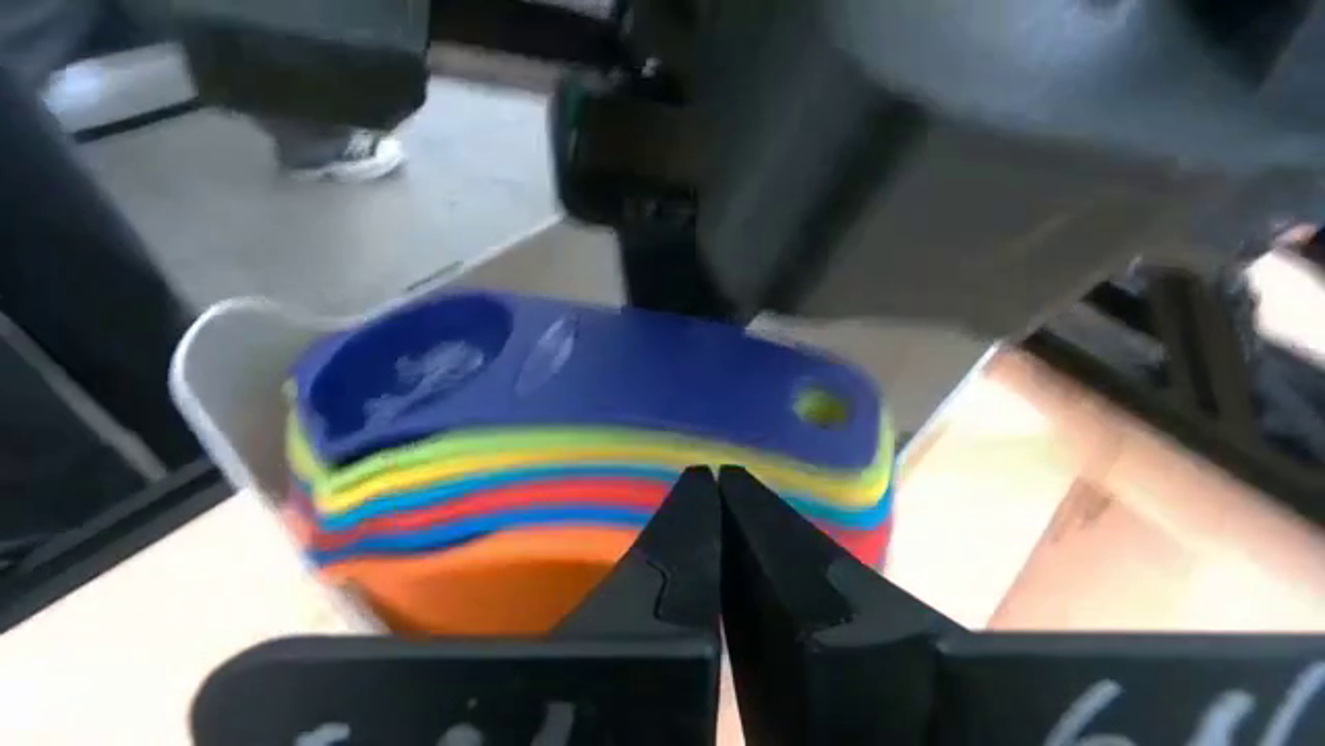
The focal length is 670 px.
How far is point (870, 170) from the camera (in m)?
0.06
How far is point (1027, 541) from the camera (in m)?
0.23
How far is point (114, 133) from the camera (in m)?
1.68
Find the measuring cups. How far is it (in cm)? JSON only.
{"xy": [582, 438], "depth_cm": 13.0}
